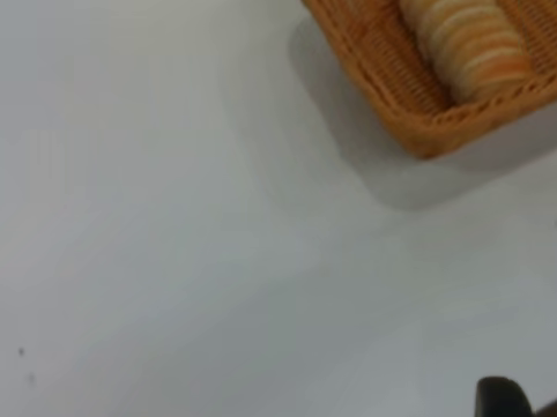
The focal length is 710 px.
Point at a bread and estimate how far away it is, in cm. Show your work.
Position in the image: (463, 34)
Edge pixels: (422, 52), (502, 11)
Apparent span = √((502 − 422)² + (52 − 11)²) = 90 px
Actual span ≈ 6.5 cm
Distance = focal length × actual span ÷ apparent span = 710 × 6.5 ÷ 90 = 51.3 cm
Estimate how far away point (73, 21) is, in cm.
57.7
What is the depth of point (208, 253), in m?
0.488
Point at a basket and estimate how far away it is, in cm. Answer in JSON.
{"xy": [428, 126], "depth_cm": 42.2}
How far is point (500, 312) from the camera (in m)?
0.471
